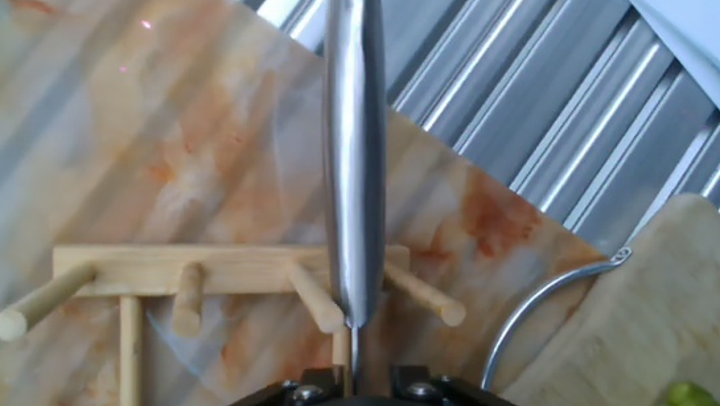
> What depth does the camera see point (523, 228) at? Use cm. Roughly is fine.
About 32 cm.
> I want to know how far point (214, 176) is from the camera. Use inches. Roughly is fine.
About 11 in.
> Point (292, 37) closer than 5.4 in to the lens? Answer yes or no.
No.
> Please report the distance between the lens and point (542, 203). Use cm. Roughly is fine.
About 32 cm.
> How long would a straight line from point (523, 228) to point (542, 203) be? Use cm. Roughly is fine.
About 2 cm.
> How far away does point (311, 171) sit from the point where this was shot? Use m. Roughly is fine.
About 0.29 m.
